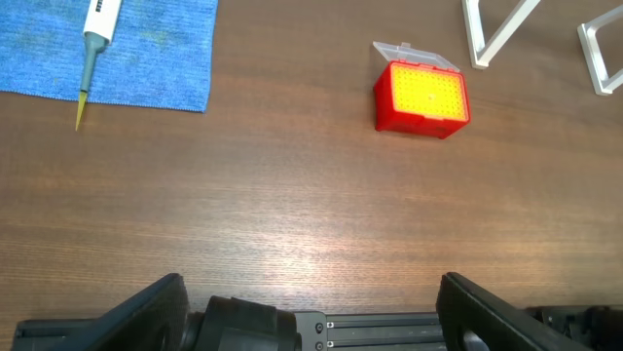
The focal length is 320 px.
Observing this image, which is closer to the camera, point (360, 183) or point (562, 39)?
point (360, 183)

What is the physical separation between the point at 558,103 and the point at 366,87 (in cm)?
39.0

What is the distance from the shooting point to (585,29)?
653 millimetres

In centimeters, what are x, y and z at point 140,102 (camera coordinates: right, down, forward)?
(-21.3, -9.6, 40.8)

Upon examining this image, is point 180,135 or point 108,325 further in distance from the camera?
point 180,135

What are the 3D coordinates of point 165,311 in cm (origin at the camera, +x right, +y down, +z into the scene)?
(-3.8, 3.8, 8.7)

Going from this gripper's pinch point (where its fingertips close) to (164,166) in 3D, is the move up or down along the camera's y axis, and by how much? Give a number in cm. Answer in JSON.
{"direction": "up", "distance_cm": 4.8}

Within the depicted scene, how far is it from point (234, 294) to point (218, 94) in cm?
26.5

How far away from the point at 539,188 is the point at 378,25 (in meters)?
0.38

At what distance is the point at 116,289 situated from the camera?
340mm

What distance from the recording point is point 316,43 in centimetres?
50.5

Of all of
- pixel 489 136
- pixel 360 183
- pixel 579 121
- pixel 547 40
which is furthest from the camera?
pixel 547 40

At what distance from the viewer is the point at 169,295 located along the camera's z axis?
0.09 metres

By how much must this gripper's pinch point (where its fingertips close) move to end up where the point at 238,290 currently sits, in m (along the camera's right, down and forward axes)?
(-0.076, 0.097, 0.271)

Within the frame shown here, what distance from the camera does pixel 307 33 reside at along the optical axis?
0.51 meters

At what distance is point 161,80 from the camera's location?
1.392 feet

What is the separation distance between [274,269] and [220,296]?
16.3 cm

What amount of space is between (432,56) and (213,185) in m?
0.43

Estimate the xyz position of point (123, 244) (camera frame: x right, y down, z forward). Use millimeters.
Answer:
(-205, 77, 355)

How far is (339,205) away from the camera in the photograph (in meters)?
0.43

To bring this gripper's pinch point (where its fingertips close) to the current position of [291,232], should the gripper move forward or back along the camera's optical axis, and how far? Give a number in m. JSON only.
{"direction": "forward", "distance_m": 0.306}

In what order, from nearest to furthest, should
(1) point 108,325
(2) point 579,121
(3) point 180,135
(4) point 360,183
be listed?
(1) point 108,325, (3) point 180,135, (4) point 360,183, (2) point 579,121

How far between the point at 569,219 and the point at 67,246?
0.71 metres

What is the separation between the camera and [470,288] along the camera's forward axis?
0.260 ft

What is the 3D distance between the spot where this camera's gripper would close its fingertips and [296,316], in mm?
283

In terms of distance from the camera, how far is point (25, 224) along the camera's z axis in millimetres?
340

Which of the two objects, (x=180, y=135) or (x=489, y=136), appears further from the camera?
(x=489, y=136)
